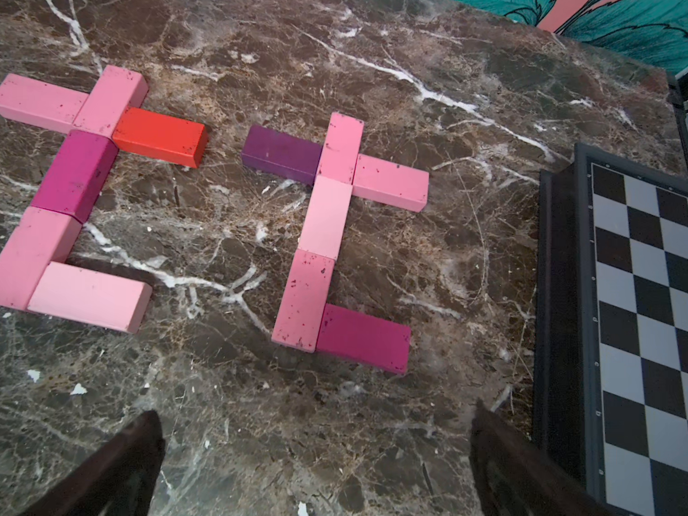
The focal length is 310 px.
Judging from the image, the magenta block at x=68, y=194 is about 59 millimetres long.
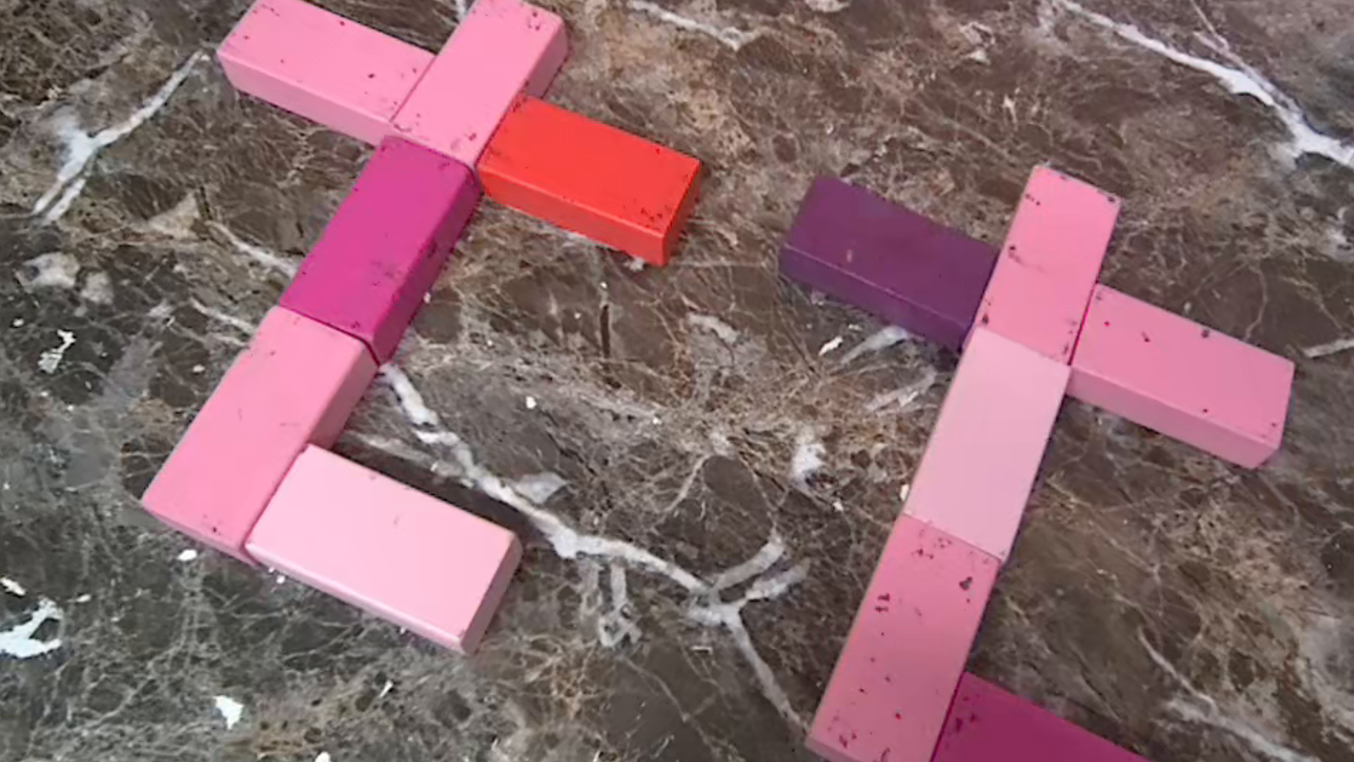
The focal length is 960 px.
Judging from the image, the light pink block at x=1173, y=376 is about 60 millimetres long.
